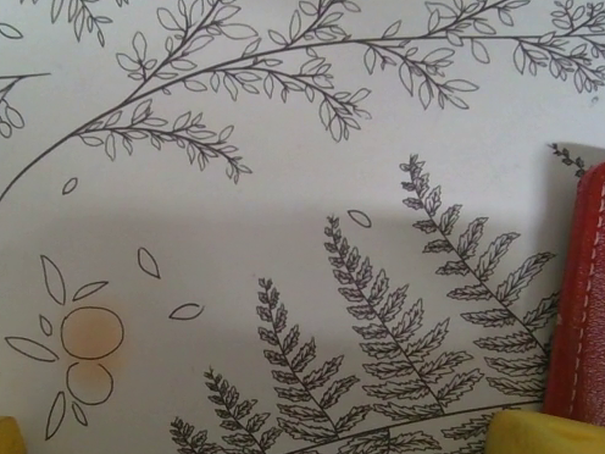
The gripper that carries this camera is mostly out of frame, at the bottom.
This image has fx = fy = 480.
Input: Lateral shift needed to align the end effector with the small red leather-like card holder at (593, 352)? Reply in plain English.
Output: The off-center distance of the small red leather-like card holder from the gripper centerline is 6.2 cm to the right.
